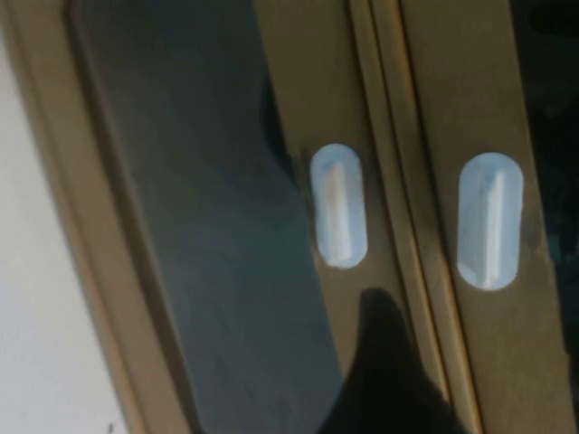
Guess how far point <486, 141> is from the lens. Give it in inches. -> 6.0 in
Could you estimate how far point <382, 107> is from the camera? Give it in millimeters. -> 161 mm
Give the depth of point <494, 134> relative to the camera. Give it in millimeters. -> 151 mm
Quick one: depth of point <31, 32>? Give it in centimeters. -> 21.5 cm
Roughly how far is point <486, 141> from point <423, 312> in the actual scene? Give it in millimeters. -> 56 mm
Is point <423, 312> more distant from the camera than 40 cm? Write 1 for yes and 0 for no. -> 0
